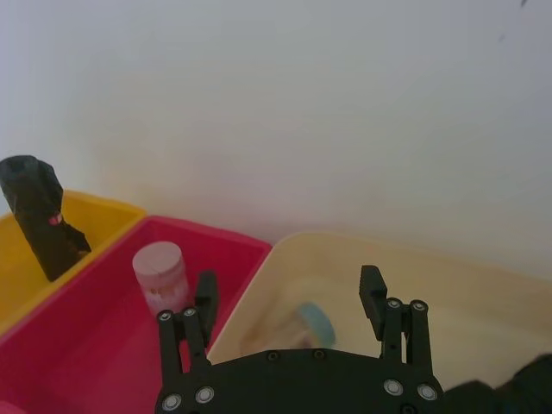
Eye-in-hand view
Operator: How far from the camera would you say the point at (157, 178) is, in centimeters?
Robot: Approximately 50.5 cm
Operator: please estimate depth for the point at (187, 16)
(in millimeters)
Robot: Approximately 362 mm
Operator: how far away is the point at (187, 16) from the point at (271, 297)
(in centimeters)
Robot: Approximately 31.8 cm
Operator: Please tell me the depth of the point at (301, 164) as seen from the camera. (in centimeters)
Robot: Approximately 40.9 cm
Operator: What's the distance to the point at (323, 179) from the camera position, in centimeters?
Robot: Approximately 41.0 cm
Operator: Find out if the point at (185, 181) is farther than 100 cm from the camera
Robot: No
